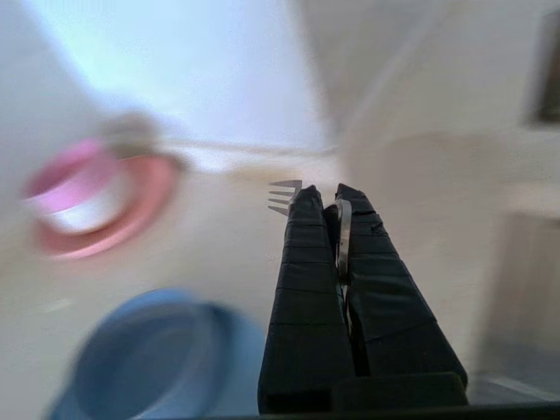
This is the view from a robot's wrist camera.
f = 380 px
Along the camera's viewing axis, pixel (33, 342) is 41 centimeters out.
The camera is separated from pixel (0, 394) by 37 centimeters.
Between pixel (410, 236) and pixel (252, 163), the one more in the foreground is pixel (410, 236).
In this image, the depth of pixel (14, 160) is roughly 58 centimeters.
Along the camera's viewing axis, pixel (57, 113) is 62 centimeters out.
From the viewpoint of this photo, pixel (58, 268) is 49 centimeters away.
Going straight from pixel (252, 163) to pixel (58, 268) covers 28 centimeters.
